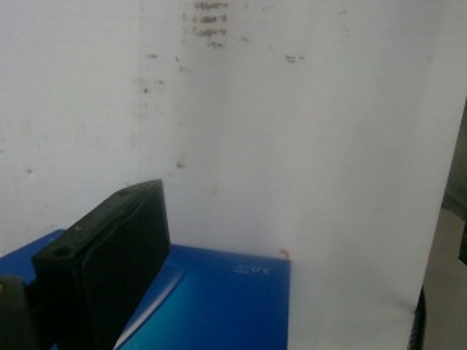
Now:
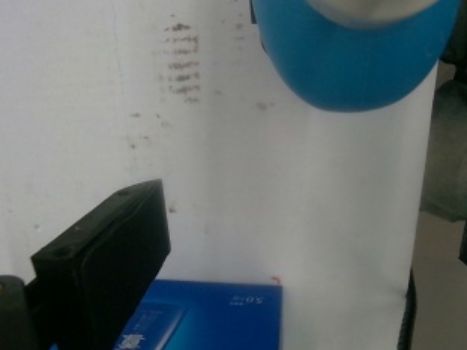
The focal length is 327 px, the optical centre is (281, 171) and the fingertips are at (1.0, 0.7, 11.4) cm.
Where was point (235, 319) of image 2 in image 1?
[237, 289]
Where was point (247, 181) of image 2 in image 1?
[264, 140]
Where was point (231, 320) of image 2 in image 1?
[236, 287]
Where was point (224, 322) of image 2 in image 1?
[228, 288]
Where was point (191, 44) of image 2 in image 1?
out of view
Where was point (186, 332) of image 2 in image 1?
[184, 297]
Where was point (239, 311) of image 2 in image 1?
[243, 281]
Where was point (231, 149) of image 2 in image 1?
[252, 103]
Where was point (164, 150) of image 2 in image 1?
[178, 99]
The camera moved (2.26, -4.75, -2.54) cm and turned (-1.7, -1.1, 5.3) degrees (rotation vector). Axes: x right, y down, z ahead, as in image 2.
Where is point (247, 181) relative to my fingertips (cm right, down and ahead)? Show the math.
Same point in image 1: (264, 140)
Lens distortion: small
Corrected for the turn = (264, 140) rotated by (1.7, 1.1, -5.3) degrees = (267, 132)
Parallax in y = 132 - 181 = -49 px
Pixels from centre = 132 - 171 = -39 px
Depth = (focal length · move down - pixels from centre · move ahead) / parallax = (327 · (-4.75) - (-39) · (-2.54)) / (-49) = (-1553.25 - 99.06) / (-49) = -1652.31 / (-49) = 33.7 cm
Right of the camera = (x - centre x) · depth / focal length = (247 - 281) · 33.7 / 327 = -3.5 cm
Down from the camera = (y - centre y) · depth / focal length = (181 - 171) · 33.7 / 327 = 1.0 cm
Offset = (right, down, depth) - fingertips = (-3.5, 1.0, 33.7) - (1.0, 0.7, 11.4) = (-4.5, 0.3, 22.3) cm
Is that point where the fingertips would close? no
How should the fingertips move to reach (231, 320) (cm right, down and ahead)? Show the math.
Same point in image 1: (236, 287)
Lens distortion: small
Corrected for the turn = (236, 287) rotated by (1.7, 1.1, -5.3) degrees = (253, 279)
Parallax in y = 279 - 320 = -41 px
Pixels from centre = 279 - 171 = 108 px
Depth = (focal length · move down - pixels from centre · move ahead) / parallax = (327 · (-4.75) - 108 · (-2.54)) / (-41) = (-1553.25 - (-274.32)) / (-41) = -1278.93 / (-41) = 31.2 cm
Right of the camera = (x - centre x) · depth / focal length = (231 - 281) · 31.2 / 327 = -4.8 cm
Down from the camera = (y - centre y) · depth / focal length = (320 - 171) · 31.2 / 327 = 14.2 cm
Offset = (right, down, depth) - fingertips = (-4.8, 14.2, 31.2) - (1.0, 0.7, 11.4) = (-5.8, 13.5, 19.8) cm
Is that point where the fingertips would close? no
